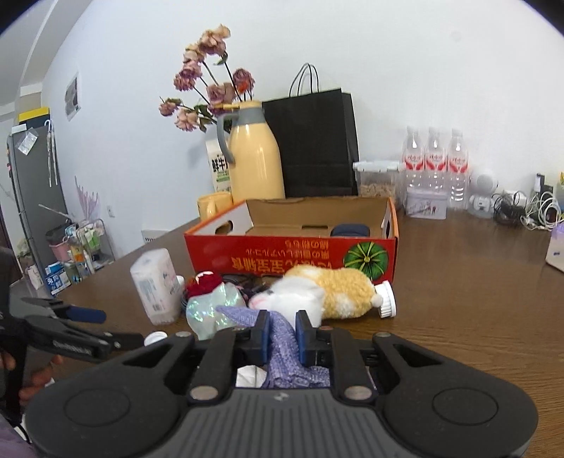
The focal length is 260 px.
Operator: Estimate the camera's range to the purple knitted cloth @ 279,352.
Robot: 109mm
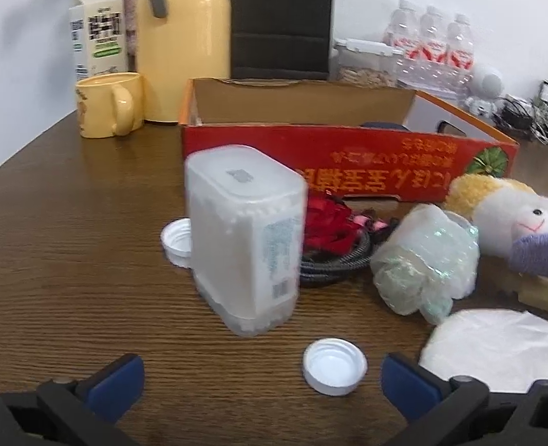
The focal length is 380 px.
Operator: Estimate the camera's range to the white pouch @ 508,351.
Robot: 158mm
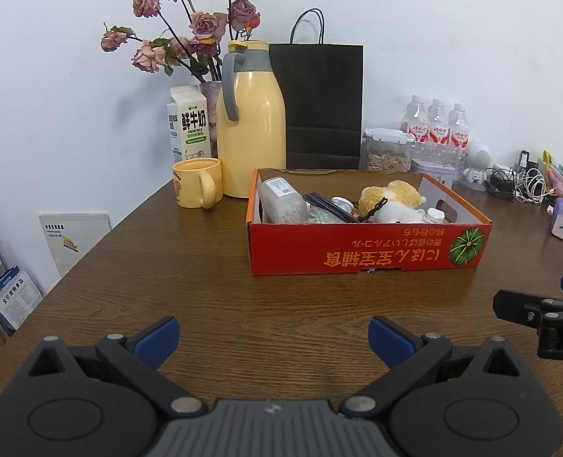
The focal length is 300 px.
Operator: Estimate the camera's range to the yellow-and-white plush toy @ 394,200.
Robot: 390mm
